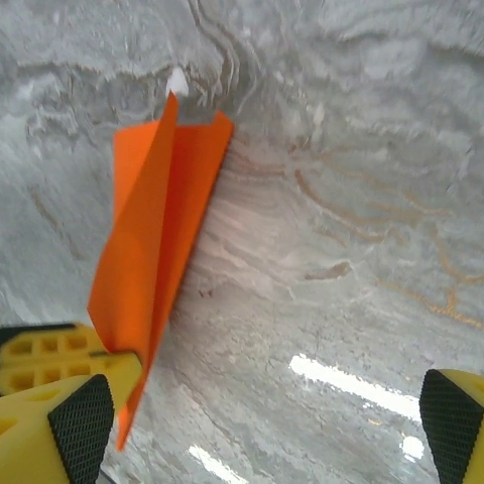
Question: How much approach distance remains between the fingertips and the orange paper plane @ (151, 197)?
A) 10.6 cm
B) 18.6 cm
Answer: A) 10.6 cm

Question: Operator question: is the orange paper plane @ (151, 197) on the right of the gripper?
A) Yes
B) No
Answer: B) No

